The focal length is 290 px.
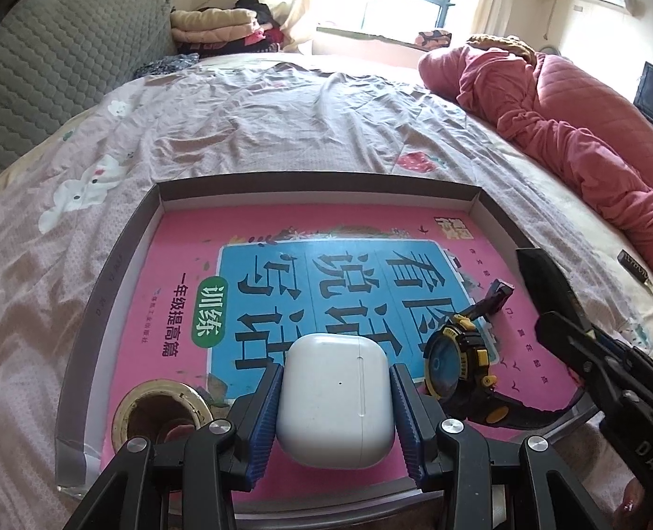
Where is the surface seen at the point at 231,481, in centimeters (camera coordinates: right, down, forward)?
(-2.6, 5.6, 5.8)

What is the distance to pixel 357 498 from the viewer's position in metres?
0.096

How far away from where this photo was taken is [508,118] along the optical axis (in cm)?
58.4

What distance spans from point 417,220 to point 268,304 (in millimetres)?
153

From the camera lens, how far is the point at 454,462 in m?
0.058

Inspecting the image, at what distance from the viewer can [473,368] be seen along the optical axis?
0.338ft

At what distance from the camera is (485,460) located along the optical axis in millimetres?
54

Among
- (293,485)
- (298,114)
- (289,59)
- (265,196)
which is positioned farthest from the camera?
(289,59)

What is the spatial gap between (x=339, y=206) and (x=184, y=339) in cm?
16.3

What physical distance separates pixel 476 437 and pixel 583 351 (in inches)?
3.20

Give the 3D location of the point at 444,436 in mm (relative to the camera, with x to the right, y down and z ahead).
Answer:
(33, 48, 67)

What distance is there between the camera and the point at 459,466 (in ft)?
0.176

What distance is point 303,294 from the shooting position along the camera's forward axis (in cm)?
17.4

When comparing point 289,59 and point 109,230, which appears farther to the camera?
point 289,59

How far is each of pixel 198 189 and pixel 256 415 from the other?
19.5 cm

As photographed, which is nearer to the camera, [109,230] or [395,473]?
[395,473]

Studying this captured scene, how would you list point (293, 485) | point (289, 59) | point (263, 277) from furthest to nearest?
point (289, 59), point (263, 277), point (293, 485)

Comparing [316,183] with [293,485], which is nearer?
[293,485]

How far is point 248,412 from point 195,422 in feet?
0.078

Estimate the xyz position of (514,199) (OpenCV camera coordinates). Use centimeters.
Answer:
(25.4, -9.6, 33.2)

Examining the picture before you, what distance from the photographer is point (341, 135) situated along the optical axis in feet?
1.233

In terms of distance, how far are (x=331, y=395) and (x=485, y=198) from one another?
0.246m

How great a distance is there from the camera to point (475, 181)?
34.6 centimetres
